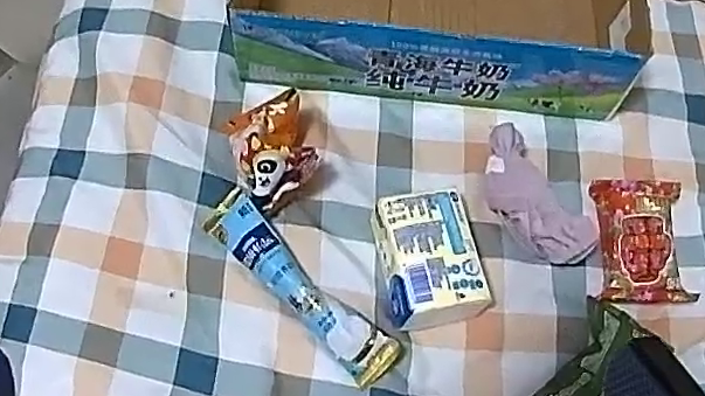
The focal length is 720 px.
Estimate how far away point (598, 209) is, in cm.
56.3
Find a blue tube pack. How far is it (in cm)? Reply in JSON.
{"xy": [302, 285], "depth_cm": 50.8}
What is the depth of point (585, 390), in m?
0.459
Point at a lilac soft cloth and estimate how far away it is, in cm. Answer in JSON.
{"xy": [529, 209], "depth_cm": 53.2}
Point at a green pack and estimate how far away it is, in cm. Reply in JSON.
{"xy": [576, 383], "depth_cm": 47.1}
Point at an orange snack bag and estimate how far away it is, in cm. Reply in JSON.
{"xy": [272, 143], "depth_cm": 55.6}
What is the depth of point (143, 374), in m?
0.496
